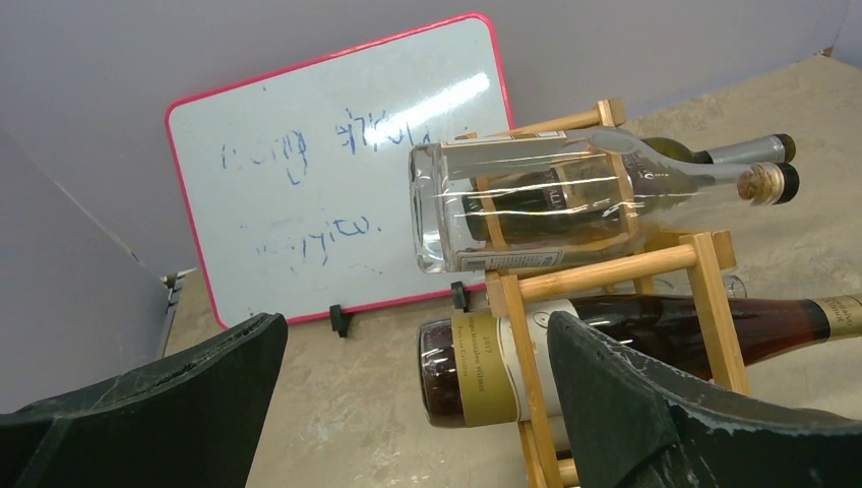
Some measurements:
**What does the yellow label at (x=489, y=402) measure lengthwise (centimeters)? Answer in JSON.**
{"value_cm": 6.8}

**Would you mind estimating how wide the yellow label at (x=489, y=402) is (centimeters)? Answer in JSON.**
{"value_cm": 2.8}

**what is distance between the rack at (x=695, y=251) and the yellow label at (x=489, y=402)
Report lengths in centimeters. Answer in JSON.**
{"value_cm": 14.3}

